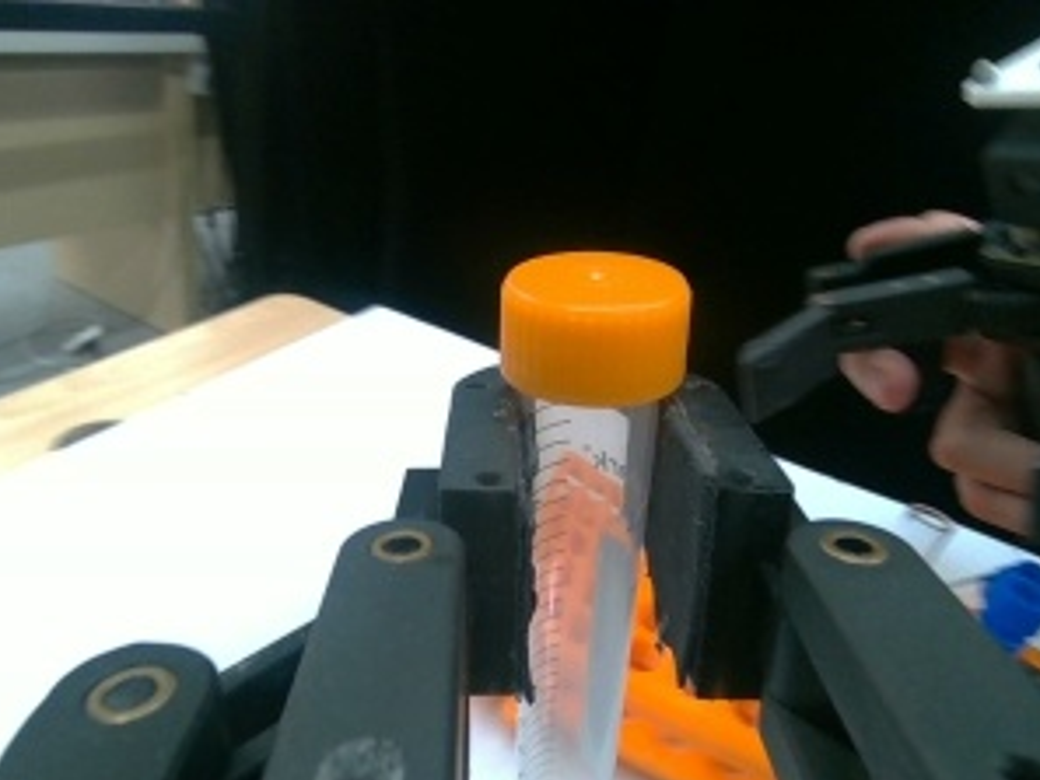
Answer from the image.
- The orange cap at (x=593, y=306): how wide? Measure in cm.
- Around 2.2 centimeters across.
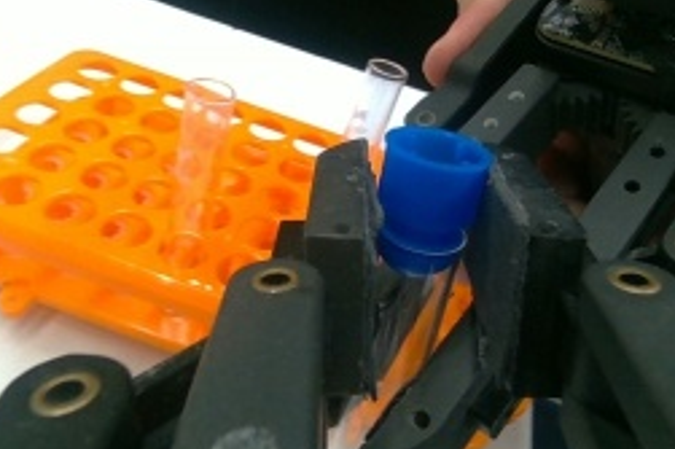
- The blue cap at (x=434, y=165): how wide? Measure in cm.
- Around 1.6 centimeters across.
